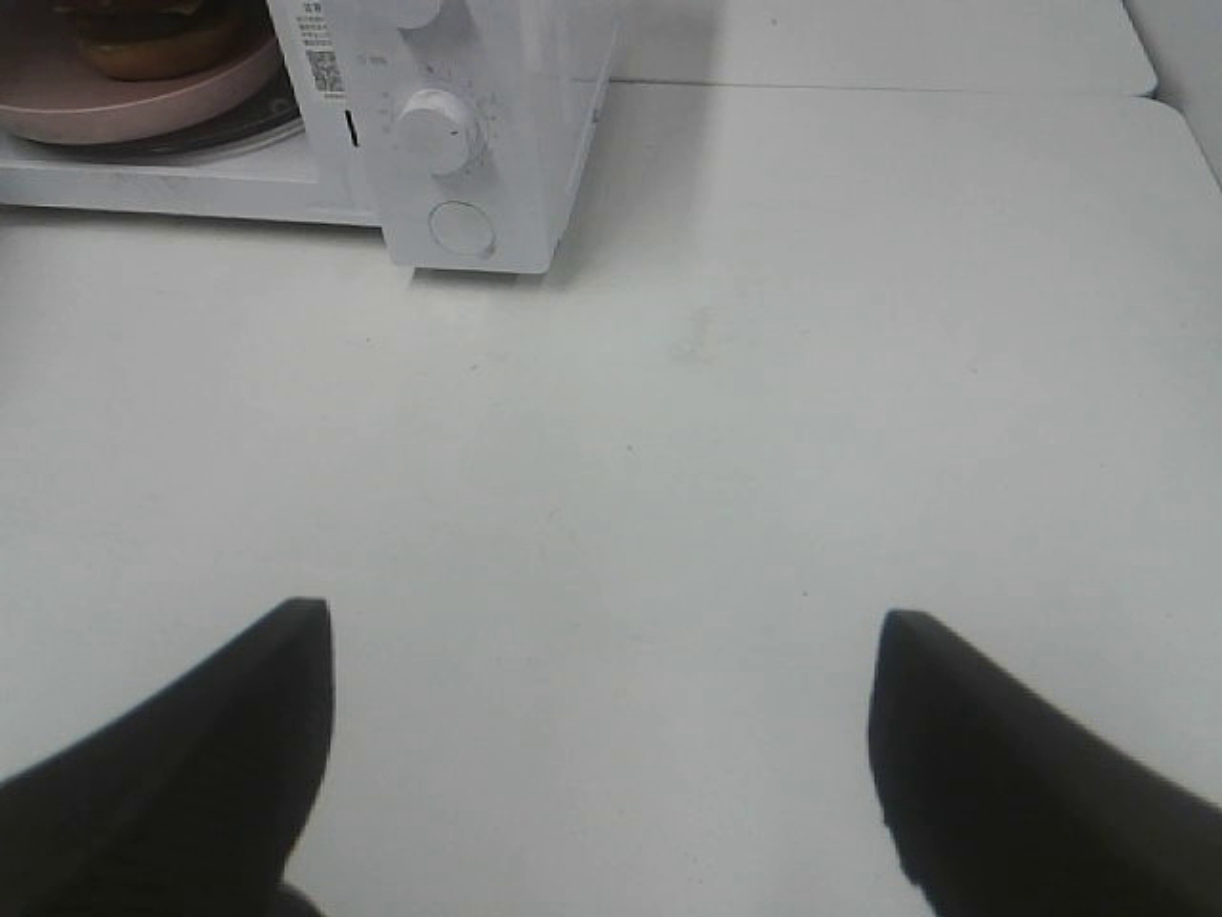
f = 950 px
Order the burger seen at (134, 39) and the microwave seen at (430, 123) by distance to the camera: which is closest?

the microwave

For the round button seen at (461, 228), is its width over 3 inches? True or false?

false

